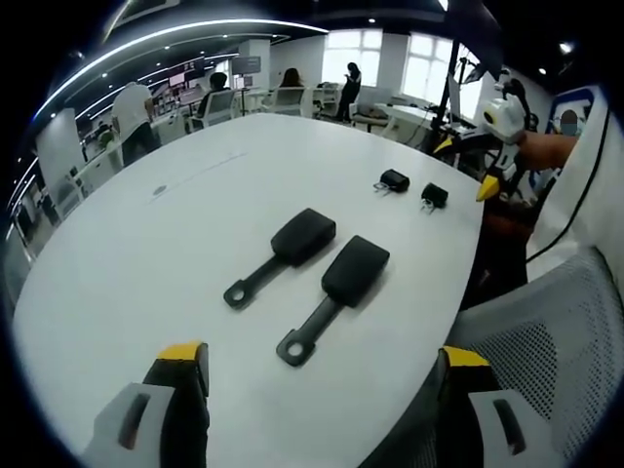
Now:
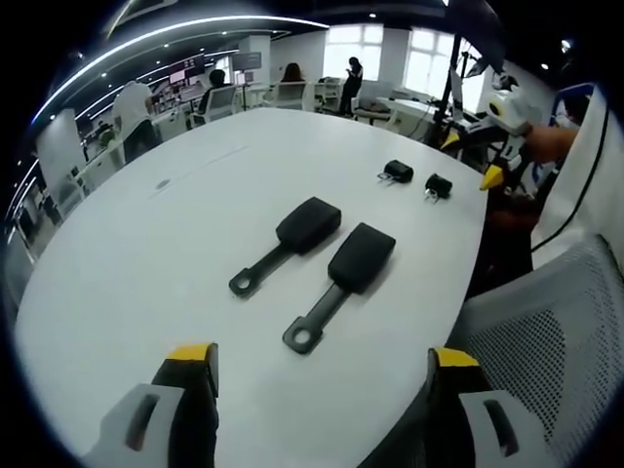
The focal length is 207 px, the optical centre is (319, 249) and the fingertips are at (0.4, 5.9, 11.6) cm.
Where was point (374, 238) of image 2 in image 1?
[369, 251]
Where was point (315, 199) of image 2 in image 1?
[310, 210]
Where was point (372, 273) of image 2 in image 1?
[365, 286]
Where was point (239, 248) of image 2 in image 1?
[233, 258]
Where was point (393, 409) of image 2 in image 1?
[390, 410]
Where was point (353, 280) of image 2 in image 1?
[346, 293]
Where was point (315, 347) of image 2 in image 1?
[308, 359]
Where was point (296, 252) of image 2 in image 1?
[291, 264]
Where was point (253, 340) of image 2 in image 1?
[246, 352]
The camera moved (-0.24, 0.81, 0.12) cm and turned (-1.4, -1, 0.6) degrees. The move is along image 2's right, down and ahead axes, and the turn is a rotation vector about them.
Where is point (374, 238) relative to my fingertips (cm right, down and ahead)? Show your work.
Same point in image 1: (369, 251)
Lens distortion: small
With the camera's turn undone = (369, 251) rotated by (1.4, 1, -0.6) degrees = (373, 245)
Parallax in y = 245 - 238 = 7 px, too small to triangulate
Estimated depth ≈ 23.4 cm
Right of the camera ≈ 6.4 cm
Down from the camera ≈ -1.3 cm
Offset = (right, down, depth) - fingertips = (6.4, -1.3, 23.4) - (0.4, 5.9, 11.6) = (6.0, -7.2, 11.8) cm
Would closing now pinch that exact spot? no
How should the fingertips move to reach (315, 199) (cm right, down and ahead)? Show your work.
Same point in image 1: (310, 210)
Lens distortion: small
With the camera's turn undone = (310, 210) rotated by (1.4, 1, -0.6) degrees = (313, 205)
Parallax in y = 205 - 199 = 6 px, too small to triangulate
Estimated depth ≈ 27.2 cm
Right of the camera = (x - centre x) * depth / focal length = (315 - 319) * 27.2 / 207 = -0.5 cm
Down from the camera = (y - centre y) * depth / focal length = (199 - 249) * 27.2 / 207 = -6.6 cm
Offset = (right, down, depth) - fingertips = (-0.5, -6.6, 27.2) - (0.4, 5.9, 11.6) = (-0.9, -12.5, 15.6) cm
Would closing now pinch that exact spot? no
